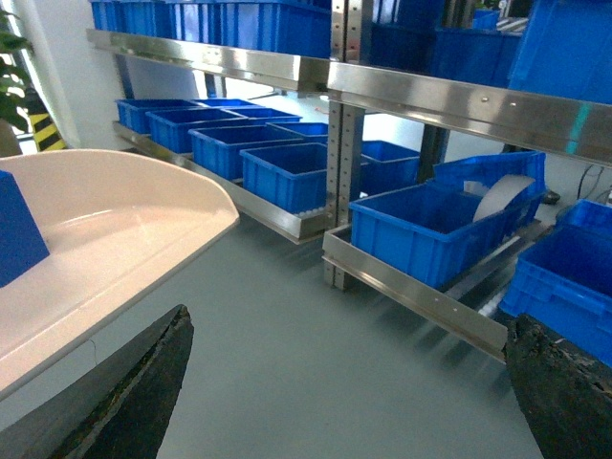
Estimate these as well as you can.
measured depth of the spot at pixel (352, 112): 116.9 cm
range to the spot at pixel (120, 160): 32.2 cm
camera-to-spot at pixel (530, 381) distance: 8.6 cm
